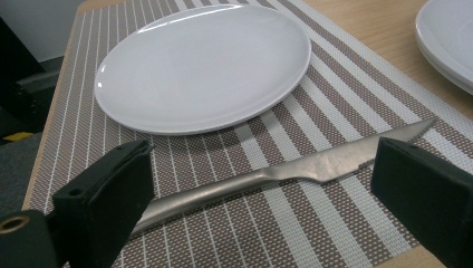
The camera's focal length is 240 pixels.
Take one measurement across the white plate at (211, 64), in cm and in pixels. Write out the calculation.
Real size: about 19.0 cm
Edge pixels: (96, 96), (309, 43)
Apparent size = sqrt((309 - 96)^2 + (96 - 43)^2) = 219 px
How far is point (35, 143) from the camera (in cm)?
107.3
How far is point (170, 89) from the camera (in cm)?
21.8
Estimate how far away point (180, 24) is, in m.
0.284
